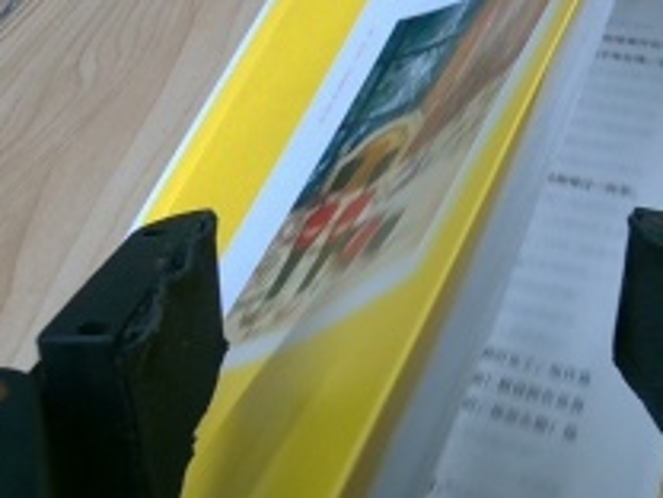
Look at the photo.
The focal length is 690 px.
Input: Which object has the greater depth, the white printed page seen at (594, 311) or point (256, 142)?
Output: point (256, 142)
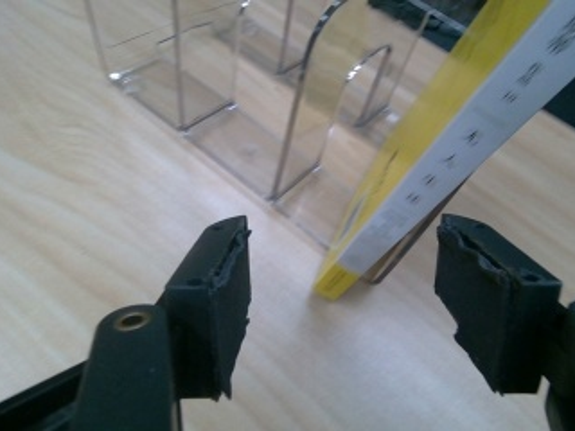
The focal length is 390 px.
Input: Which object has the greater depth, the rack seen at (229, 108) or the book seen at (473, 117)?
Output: the rack
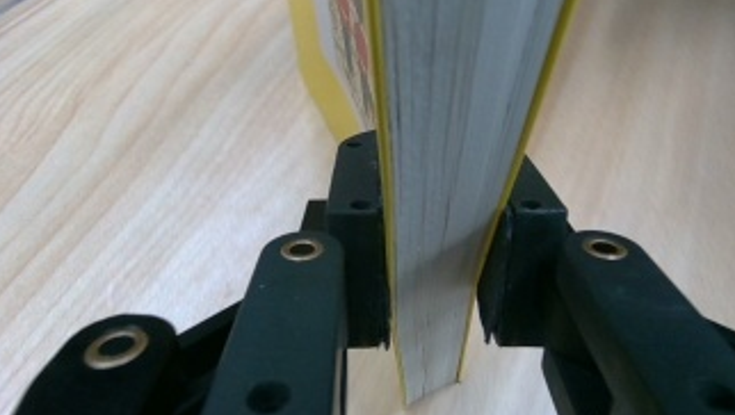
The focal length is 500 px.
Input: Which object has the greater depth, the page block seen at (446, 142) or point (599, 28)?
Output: point (599, 28)
